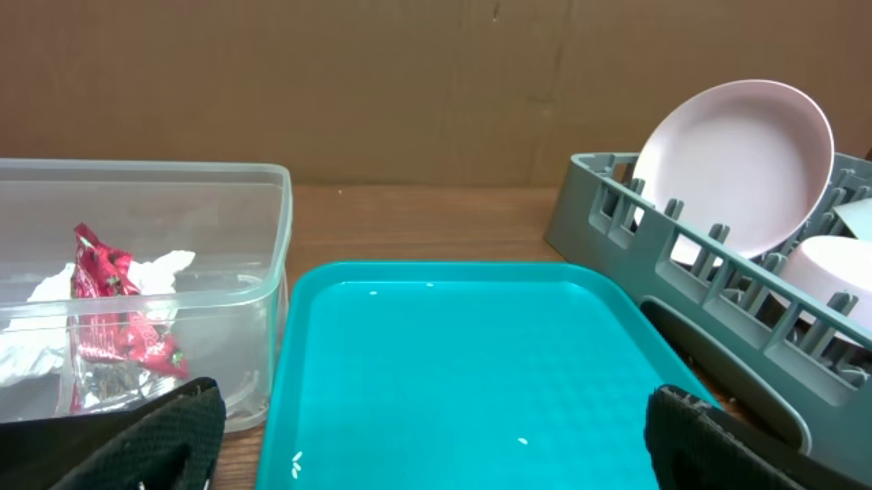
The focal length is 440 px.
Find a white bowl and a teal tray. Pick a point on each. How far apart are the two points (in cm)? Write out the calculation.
White bowl: pixel (737, 151), depth ≈ 42.8 cm
Teal tray: pixel (473, 372), depth ≈ 32.8 cm
Gap in the image plane ≈ 32.5 cm
Depth gap = 42.8 − 32.8 = 10.0 cm
Total distance = √(gap in the image plane² + depth gap²) = √(32.5² + 10.0²) = 34.0 cm
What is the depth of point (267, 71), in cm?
51.5
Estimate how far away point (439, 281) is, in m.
0.42
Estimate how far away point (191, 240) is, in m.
0.37
